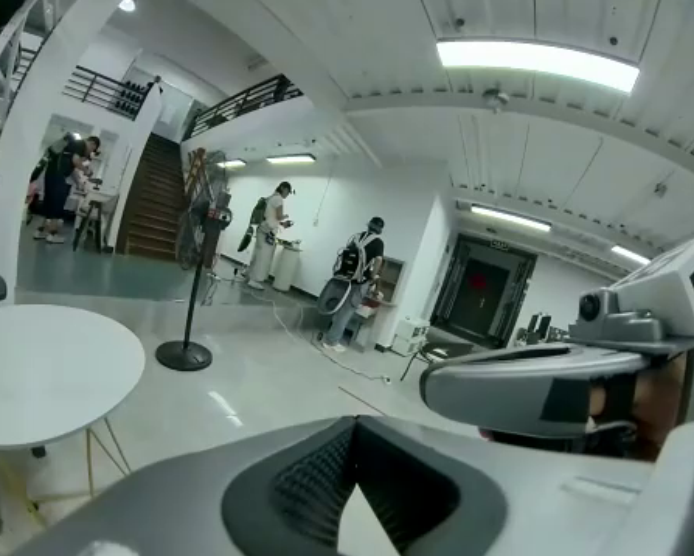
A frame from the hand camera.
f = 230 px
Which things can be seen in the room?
There are people with backpacks, a standing fan, a round white table, a staircase, black railings, ceiling lights, a dark door and a cable on the floor.
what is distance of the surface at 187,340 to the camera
~1.48 meters
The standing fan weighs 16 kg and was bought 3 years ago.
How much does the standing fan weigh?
The standing fan weighs 16 kg.
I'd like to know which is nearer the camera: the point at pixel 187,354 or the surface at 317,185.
the point at pixel 187,354
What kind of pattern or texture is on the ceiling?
The white ceiling has ridged, corrugated-looking panels crossed by beams.
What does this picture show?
A wide-angle view of a white indoor space where three people wearing backpacks stand at separate work spots, with a black pedestal fan, a round white table and a staircase nearby, and gripper parts in the foreground.
